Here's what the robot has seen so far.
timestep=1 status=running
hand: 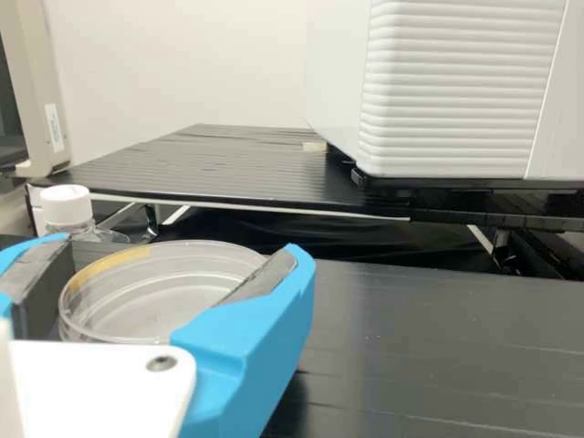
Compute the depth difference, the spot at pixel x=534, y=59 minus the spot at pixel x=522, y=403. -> 0.132 meters
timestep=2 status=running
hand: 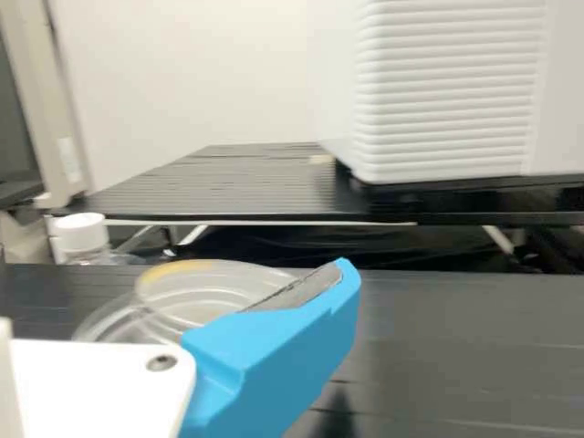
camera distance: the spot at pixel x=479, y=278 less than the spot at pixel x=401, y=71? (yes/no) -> Yes
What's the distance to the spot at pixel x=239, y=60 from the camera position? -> 0.925 meters
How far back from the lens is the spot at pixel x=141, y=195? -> 0.510 meters
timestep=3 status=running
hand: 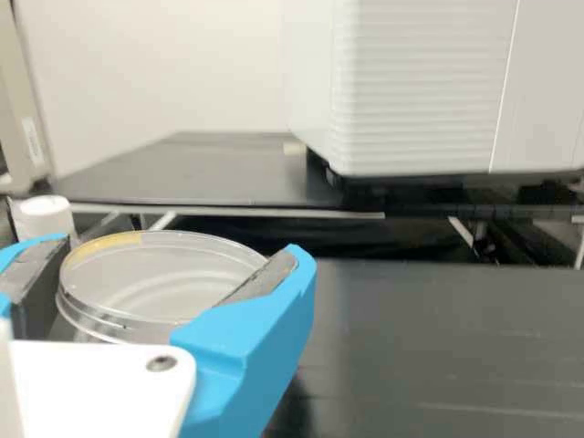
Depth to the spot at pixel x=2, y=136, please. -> 0.398 meters
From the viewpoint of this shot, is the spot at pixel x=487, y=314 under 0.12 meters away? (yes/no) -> No
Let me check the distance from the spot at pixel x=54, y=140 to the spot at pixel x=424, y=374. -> 1.079 meters
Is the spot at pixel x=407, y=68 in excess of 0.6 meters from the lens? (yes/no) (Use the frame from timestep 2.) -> No
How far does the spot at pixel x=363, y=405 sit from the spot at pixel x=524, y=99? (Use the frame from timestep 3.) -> 0.271 meters
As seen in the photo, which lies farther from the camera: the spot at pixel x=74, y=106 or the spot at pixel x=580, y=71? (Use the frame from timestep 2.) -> The spot at pixel x=74, y=106
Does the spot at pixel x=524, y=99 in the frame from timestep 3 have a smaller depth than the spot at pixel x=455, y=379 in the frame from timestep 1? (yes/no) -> No
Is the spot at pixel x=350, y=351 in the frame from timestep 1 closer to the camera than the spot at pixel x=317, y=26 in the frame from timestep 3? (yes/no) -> Yes
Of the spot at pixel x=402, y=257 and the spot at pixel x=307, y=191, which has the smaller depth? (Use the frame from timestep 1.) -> The spot at pixel x=307, y=191
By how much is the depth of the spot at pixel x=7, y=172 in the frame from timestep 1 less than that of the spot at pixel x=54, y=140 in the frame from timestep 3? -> 0.581 meters
